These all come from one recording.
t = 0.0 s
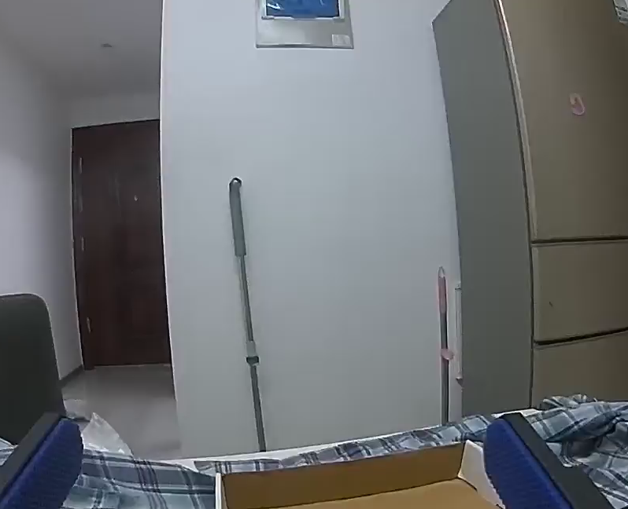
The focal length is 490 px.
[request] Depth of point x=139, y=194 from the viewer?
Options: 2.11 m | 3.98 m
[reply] 3.98 m
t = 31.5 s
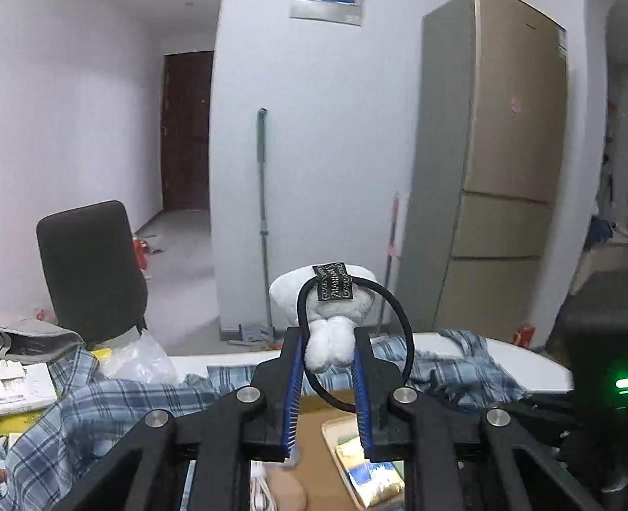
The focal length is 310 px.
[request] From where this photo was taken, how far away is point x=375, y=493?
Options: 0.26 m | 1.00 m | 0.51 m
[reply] 0.26 m
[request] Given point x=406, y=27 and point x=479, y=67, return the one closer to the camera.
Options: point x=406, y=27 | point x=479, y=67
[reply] point x=479, y=67
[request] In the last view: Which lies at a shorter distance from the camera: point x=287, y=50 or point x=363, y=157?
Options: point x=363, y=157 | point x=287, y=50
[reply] point x=287, y=50
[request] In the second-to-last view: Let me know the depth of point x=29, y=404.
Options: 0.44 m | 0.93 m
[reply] 0.93 m
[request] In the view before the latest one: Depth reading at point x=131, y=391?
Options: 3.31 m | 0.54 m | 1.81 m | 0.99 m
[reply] 3.31 m
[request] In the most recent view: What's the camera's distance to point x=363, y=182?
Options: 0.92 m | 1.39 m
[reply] 1.39 m
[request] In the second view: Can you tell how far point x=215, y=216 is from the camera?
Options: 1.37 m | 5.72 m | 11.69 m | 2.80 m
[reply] 1.37 m
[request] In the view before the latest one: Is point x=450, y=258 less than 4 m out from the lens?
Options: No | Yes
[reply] Yes
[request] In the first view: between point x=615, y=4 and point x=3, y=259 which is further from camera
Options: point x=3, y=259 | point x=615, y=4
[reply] point x=3, y=259
